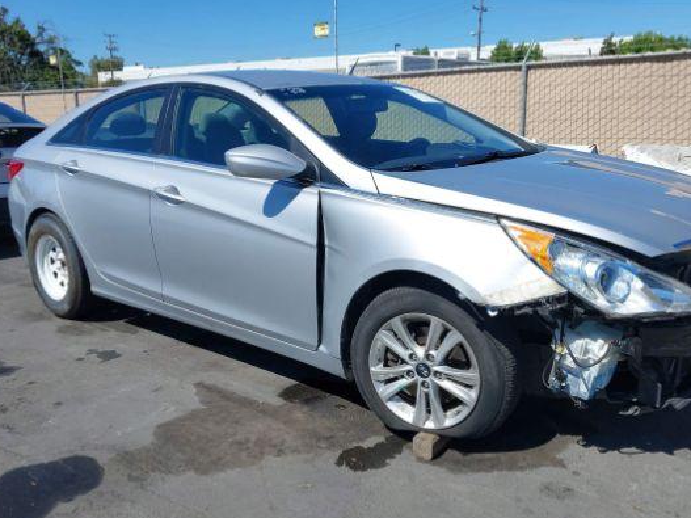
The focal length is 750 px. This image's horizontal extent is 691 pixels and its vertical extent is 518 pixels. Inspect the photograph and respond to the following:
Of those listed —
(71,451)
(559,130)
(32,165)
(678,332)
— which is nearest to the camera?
(678,332)

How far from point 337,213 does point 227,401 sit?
1.27 meters

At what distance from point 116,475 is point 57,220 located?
258 centimetres

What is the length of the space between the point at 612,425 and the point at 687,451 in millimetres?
373

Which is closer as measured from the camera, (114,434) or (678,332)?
(678,332)

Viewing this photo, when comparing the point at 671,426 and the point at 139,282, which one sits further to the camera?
the point at 139,282

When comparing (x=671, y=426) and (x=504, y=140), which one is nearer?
(x=671, y=426)

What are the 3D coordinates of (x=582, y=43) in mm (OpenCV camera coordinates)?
(21033, -19053, 65836)

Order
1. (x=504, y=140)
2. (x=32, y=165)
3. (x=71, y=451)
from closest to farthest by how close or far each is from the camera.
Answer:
(x=71, y=451) → (x=504, y=140) → (x=32, y=165)

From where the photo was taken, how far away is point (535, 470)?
3269 millimetres

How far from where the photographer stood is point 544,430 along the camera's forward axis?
3.61 m

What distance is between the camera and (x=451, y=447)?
11.4 ft

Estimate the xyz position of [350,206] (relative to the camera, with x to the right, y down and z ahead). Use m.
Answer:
(0.02, -0.24, 3.48)

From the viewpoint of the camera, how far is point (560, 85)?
457 inches

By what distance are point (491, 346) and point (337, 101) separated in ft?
5.99

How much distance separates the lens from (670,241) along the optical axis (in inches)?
118

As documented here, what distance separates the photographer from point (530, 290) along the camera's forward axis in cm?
293

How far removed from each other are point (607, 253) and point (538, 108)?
9.59m

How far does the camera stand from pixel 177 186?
14.0 ft

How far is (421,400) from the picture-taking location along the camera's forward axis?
3.39 m

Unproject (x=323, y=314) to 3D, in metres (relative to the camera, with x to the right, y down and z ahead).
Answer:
(-0.11, 0.27, 3.66)

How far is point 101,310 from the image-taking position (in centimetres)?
568

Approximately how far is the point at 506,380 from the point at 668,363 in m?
0.65
